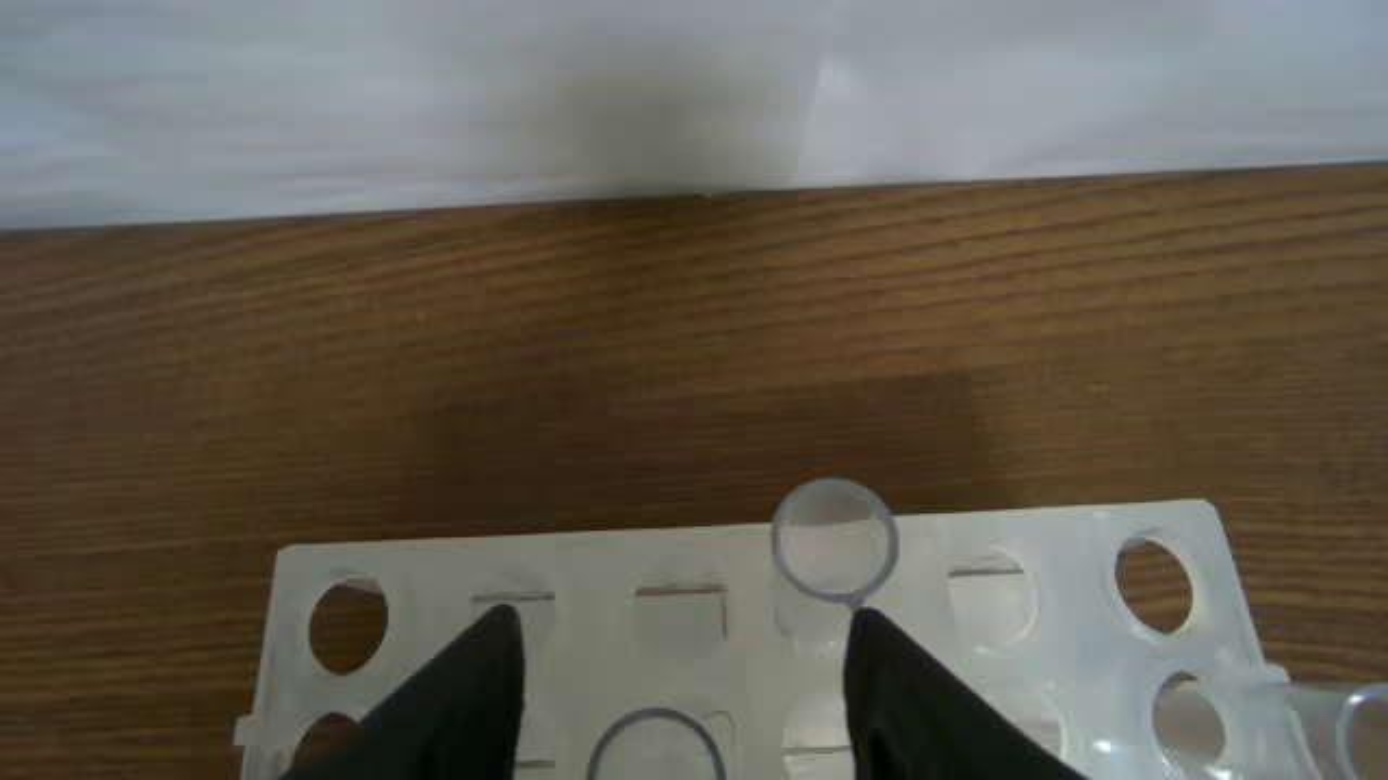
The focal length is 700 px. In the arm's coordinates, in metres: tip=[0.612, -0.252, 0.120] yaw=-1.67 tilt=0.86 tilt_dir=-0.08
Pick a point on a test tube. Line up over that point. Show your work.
Test tube: at (836, 544)
Spot straight below the gripper: (684, 659)
Error right in the image ≈ 0.028 m
Error up in the image ≈ 0.022 m
Image right, in the arm's axes = (cos(yaw), sin(yaw)) = (cos(-1.67), sin(-1.67)) = (-0.099, -0.995)
Image up, in the arm's axes = (-sin(yaw), cos(yaw)) = (0.995, -0.099)
Move = error right × image right + error up × image up = 0.028 × (-0.099, -0.995) + 0.022 × (0.995, -0.099) = (0.019, -0.030) m
Target = tip + move = (0.612, -0.252) + (0.019, -0.030) = (0.631, -0.282) m
Length of the move = √(0.019² + (-0.030)²) = 0.036 m
Lined up to begin with (within 0.02 m)? 0.036 ≥ 0.02, so no
